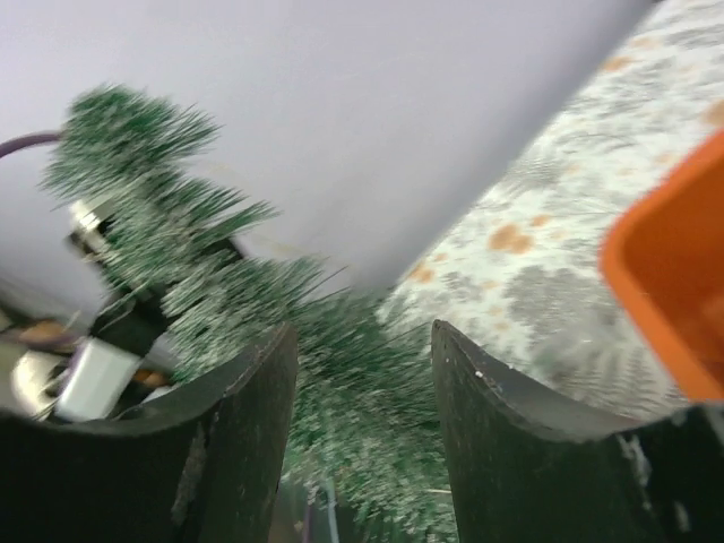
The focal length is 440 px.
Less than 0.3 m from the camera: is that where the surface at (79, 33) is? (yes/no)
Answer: no
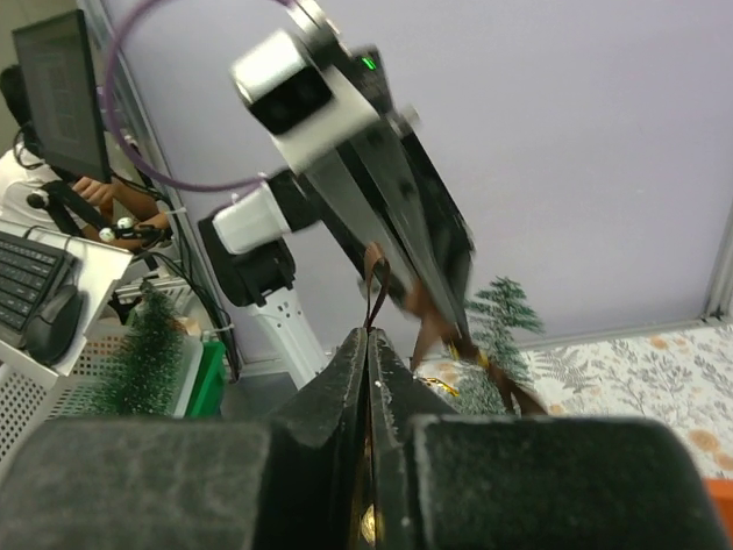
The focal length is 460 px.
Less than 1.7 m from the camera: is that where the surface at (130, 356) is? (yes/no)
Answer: yes
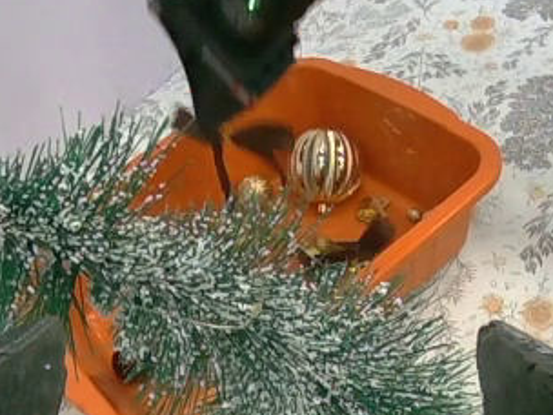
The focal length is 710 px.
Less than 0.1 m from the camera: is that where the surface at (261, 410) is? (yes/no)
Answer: no
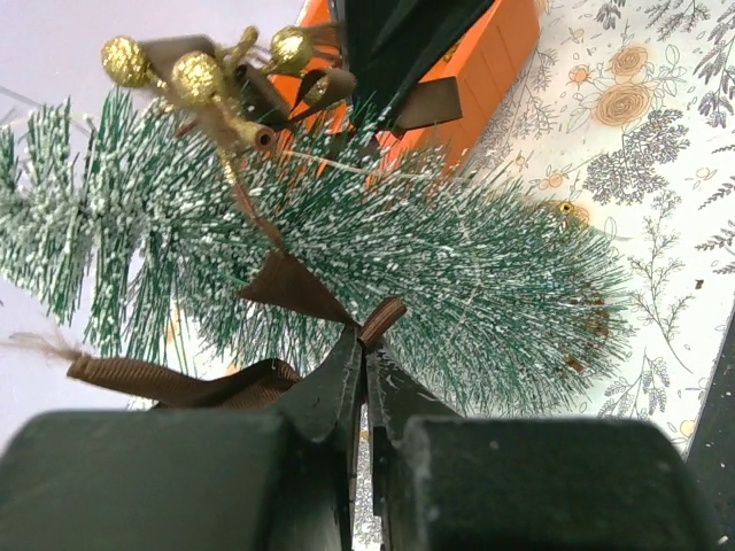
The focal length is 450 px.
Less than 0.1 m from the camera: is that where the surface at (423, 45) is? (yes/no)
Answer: no
